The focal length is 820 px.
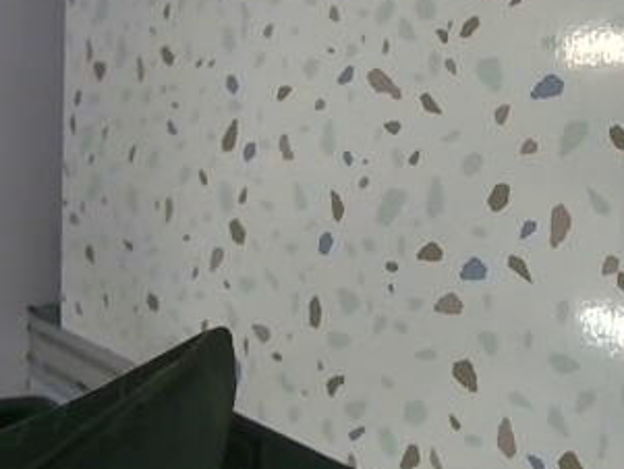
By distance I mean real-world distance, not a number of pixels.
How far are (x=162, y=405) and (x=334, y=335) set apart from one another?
40.0cm

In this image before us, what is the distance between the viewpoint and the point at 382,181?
47.5 centimetres

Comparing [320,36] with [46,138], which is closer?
[320,36]

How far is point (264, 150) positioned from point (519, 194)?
216mm

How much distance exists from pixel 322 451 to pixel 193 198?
0.717 feet

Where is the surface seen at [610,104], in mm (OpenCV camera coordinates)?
(135, -59, 355)

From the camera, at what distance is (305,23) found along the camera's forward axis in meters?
0.524

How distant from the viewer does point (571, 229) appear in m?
0.374

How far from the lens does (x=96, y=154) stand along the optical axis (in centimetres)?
75.7

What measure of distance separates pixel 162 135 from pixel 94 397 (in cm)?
56.9

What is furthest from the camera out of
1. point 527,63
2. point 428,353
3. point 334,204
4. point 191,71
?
point 191,71

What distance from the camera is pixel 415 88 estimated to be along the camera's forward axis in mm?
451

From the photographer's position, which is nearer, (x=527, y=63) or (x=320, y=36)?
(x=527, y=63)

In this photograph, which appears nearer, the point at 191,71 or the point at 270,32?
the point at 270,32

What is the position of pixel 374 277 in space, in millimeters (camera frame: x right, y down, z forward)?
(37, 25, 483)

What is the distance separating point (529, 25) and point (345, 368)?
0.235 metres

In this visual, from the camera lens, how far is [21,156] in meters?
0.841

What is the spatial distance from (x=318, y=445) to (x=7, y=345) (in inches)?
17.56

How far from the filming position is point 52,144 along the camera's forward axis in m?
0.856

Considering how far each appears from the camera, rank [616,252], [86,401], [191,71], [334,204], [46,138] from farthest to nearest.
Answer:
[46,138]
[191,71]
[334,204]
[616,252]
[86,401]

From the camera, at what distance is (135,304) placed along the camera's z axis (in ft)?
2.341

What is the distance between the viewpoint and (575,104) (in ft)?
1.213

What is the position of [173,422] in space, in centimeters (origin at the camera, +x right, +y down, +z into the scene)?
(-1.9, 2.7, 12.2)
